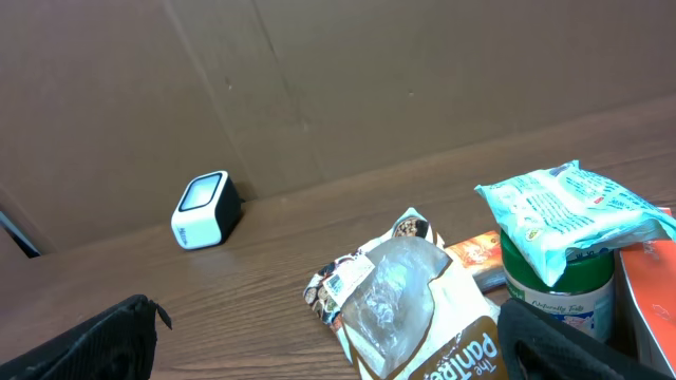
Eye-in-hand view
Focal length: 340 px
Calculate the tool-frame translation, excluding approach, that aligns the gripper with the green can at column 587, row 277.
14.0 cm to the right, then 5.2 cm down
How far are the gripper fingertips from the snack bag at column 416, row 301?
18.5 cm
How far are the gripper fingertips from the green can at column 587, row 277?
16.9 cm
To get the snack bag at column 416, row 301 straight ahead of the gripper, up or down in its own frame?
down
